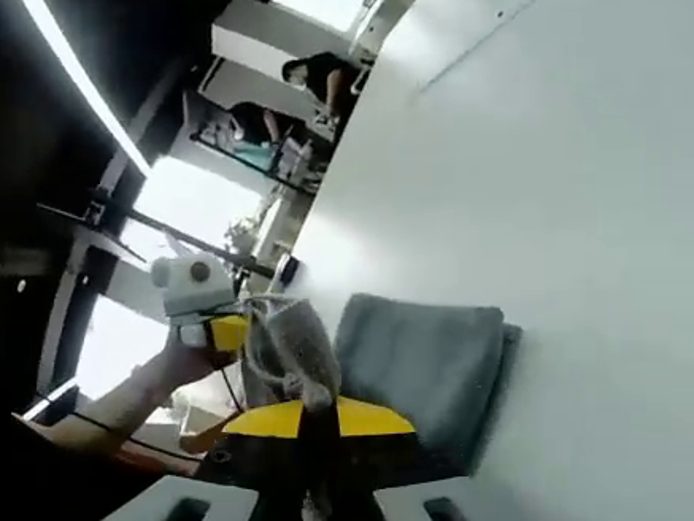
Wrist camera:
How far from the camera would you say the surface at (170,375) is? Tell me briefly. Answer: 0.37 metres from the camera.
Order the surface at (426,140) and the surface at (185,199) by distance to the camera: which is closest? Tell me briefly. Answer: The surface at (426,140), by the look of it.
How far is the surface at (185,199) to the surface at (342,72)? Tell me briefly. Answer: approx 3.19 metres
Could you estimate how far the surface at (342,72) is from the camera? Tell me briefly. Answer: Maybe 2.00 metres.
